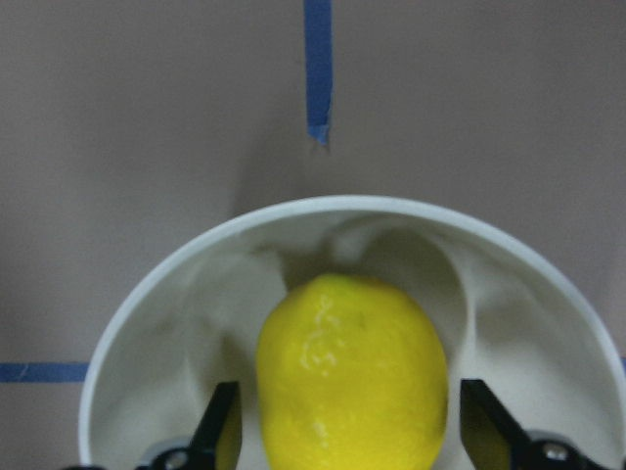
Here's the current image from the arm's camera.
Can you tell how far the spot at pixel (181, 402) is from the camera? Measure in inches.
Maybe 6.9 in.
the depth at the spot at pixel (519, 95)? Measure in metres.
It's about 0.166 m away.
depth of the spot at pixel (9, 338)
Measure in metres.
About 0.204 m from the camera.
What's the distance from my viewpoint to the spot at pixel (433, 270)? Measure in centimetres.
That's 18.2 cm.
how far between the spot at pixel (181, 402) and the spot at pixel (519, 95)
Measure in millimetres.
Looks like 172 mm.
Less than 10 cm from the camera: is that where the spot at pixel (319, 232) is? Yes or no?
No
